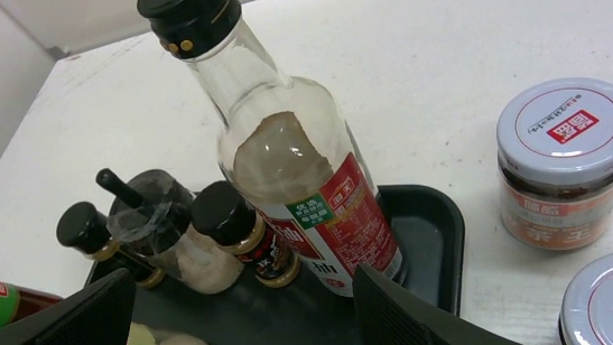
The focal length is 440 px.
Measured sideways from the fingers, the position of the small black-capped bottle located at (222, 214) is 17 mm left.
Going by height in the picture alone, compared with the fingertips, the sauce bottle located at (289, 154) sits higher.
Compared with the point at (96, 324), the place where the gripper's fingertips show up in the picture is higher.
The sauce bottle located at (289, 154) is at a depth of 191 mm.
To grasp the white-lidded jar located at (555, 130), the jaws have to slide right.
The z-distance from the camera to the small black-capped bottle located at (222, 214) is 286 mm.
